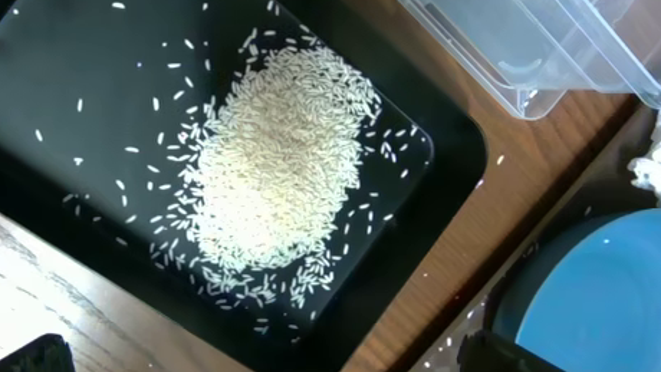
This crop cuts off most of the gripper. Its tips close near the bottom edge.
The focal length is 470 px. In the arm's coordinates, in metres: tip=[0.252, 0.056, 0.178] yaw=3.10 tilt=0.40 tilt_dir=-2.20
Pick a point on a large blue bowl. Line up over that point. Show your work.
Large blue bowl: pixel (620, 322)
Going straight down, the gripper lands at: (189, 212)
Offset right in the image: about 0.319 m
Offset up in the image: about -0.093 m
Image right, in the arm's axes = (cos(yaw), sin(yaw)) = (cos(3.10), sin(3.10)) = (-0.999, 0.042)
Image up, in the arm's axes = (-sin(yaw), cos(yaw)) = (-0.042, -0.999)
Move = offset right * image right + offset up * image up = 0.319 * (-0.999, 0.042) + (-0.093) * (-0.042, -0.999) = (-0.315, 0.106) m
New position = tip + move = (0.252, 0.056) + (-0.315, 0.106) = (-0.063, 0.162) m
Length of the move = sqrt((-0.315)^2 + 0.106^2) = 0.332 m
Lined up already (within 0.02 m)? 0.332 >= 0.02, so no
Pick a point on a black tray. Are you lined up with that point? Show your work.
Black tray: pixel (22, 45)
Going straight down, the gripper lands at: (189, 212)
Offset right in the image: about -0.087 m
Offset up in the image: about 0.091 m
Image right, in the arm's axes = (cos(yaw), sin(yaw)) = (cos(3.10), sin(3.10)) = (-0.999, 0.042)
Image up, in the arm's axes = (-sin(yaw), cos(yaw)) = (-0.042, -0.999)
Move = offset right * image right + offset up * image up = -0.087 * (-0.999, 0.042) + 0.091 * (-0.042, -0.999) = (0.083, -0.095) m
New position = tip + move = (0.252, 0.056) + (0.083, -0.095) = (0.335, -0.039) m
Length of the move = sqrt(0.083^2 + (-0.095)^2) = 0.126 m
Lined up (within 0.02 m)? 0.126 >= 0.02, so no
